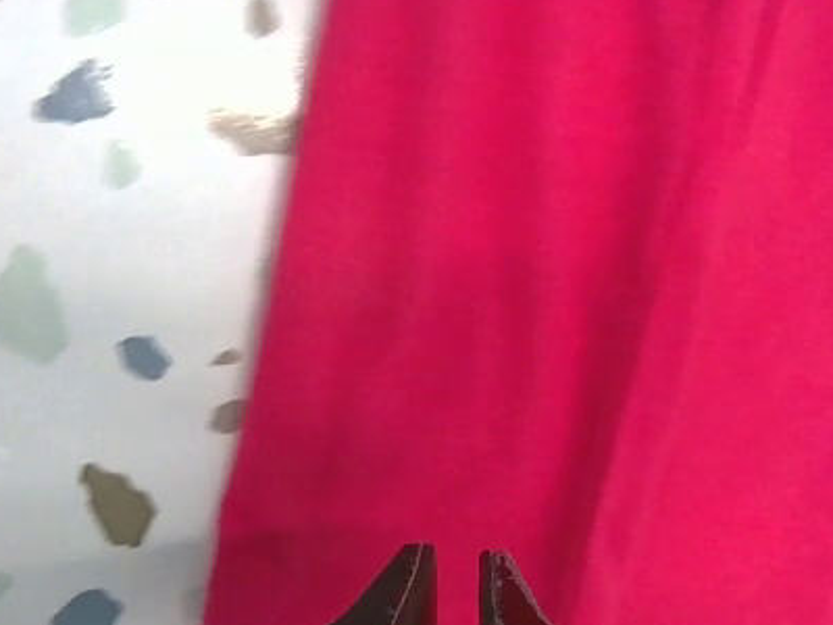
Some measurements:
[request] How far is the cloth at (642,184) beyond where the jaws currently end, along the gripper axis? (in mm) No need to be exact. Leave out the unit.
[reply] 93
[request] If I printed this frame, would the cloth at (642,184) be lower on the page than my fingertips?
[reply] no
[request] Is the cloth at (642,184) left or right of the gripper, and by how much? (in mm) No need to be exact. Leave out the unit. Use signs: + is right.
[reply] 43
